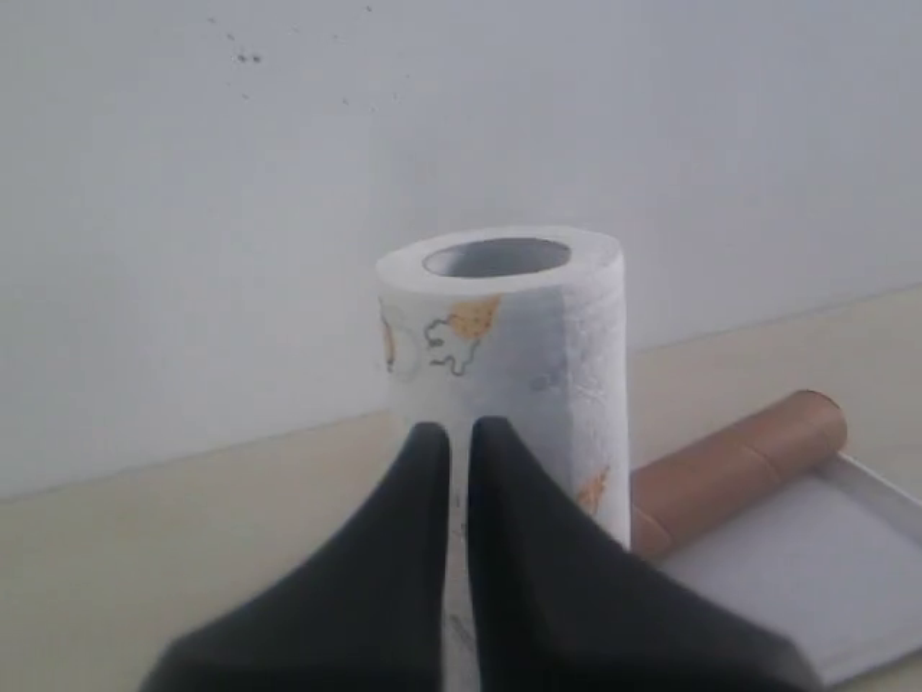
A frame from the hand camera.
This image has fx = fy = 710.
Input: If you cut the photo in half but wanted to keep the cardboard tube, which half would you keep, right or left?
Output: Right
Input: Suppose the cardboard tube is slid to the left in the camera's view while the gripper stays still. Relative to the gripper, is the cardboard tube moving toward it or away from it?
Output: Toward it
